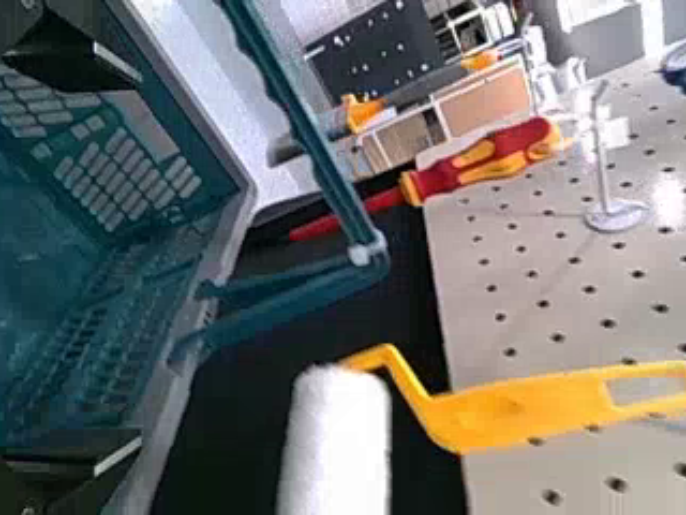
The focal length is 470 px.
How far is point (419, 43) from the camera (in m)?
3.363
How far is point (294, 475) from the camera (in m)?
0.175
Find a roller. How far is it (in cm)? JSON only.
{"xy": [333, 483], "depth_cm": 16.8}
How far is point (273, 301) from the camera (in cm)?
24.2
